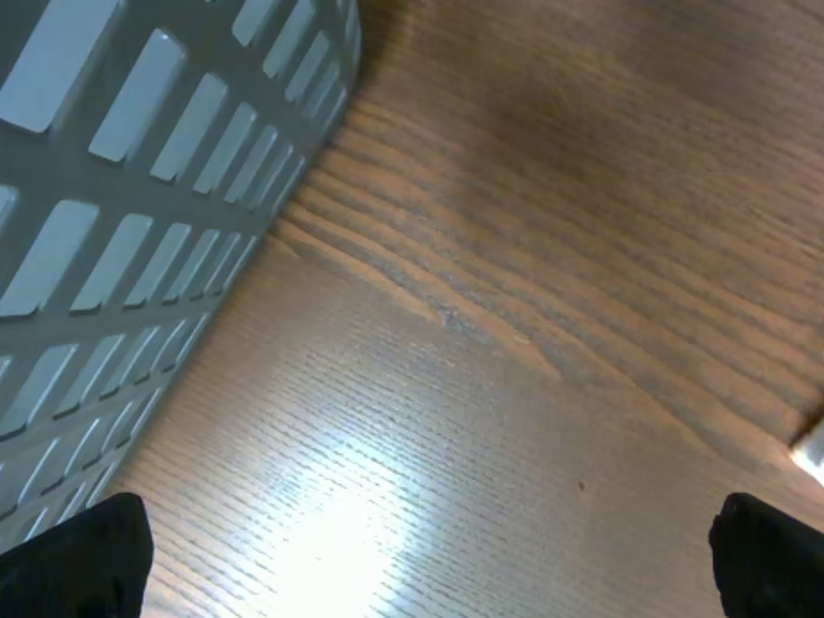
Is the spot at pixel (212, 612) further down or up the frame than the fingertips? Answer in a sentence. The spot at pixel (212, 612) is further down in the frame.
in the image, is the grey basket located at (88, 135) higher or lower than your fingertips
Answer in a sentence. In the image, the grey basket located at (88, 135) appears higher than the fingertips.
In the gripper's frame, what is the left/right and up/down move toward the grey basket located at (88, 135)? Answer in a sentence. Aligning the claw with the grey basket located at (88, 135) in gripper coordinates takes 2.3 inches to the left and 2.2 inches up.
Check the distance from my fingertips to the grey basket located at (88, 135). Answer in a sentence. The straight-line distance between the gripper tips and the grey basket is 3.5 inches.
